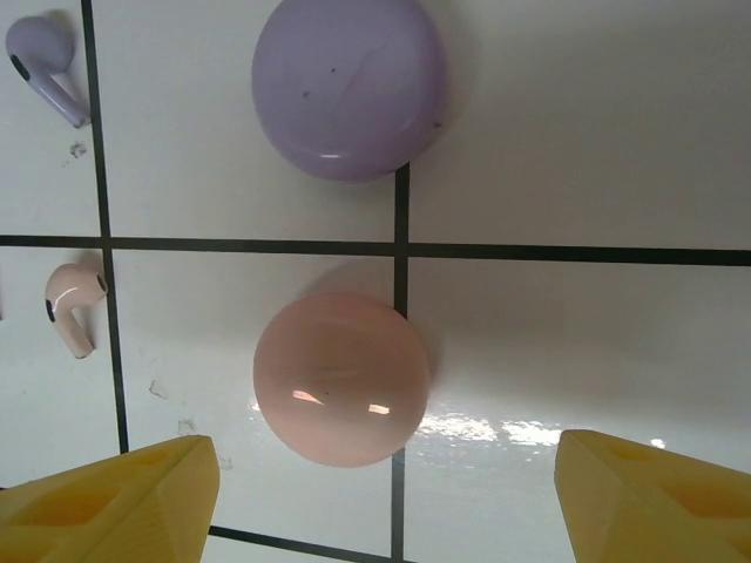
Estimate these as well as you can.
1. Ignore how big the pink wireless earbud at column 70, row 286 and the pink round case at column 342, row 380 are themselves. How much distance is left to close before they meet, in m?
0.063
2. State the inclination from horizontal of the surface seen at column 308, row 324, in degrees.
35
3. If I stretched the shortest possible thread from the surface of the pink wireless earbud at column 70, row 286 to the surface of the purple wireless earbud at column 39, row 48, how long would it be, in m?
0.043
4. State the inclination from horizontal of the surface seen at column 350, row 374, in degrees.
11
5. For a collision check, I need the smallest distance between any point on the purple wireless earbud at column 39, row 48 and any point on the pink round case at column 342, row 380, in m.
0.089
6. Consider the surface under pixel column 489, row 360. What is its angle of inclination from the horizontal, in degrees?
0
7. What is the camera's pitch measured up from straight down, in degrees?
16
